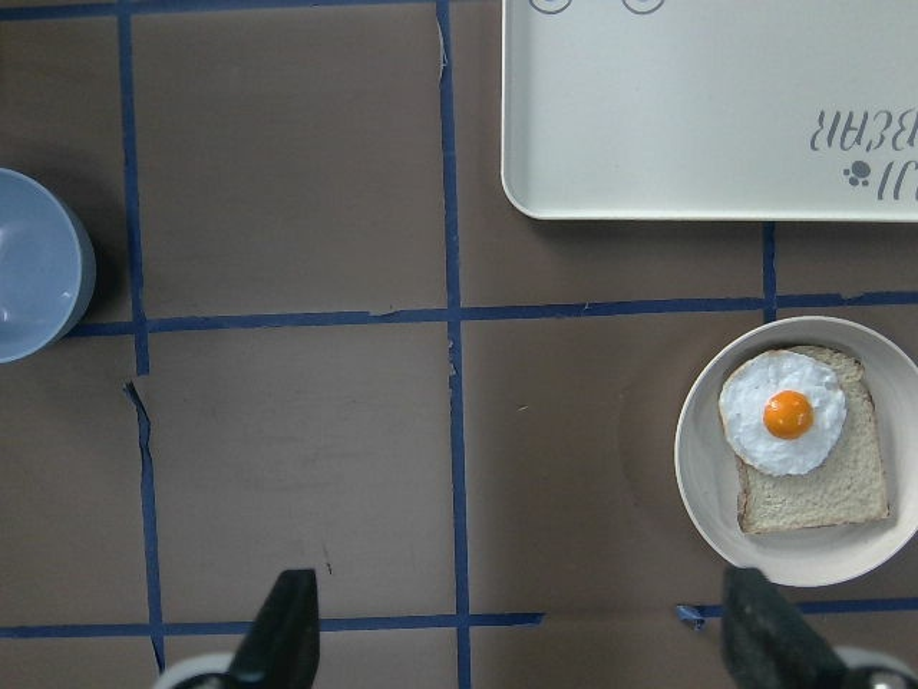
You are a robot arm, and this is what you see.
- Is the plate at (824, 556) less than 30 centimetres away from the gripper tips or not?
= no
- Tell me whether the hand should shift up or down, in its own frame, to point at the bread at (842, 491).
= down
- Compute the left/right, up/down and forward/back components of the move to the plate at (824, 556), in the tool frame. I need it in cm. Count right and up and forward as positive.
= +26.1, -13.7, +32.9
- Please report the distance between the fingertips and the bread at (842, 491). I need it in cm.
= 43.2
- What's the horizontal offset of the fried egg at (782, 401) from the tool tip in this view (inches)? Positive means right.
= +8.6
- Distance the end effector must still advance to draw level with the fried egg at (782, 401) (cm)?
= 31.7
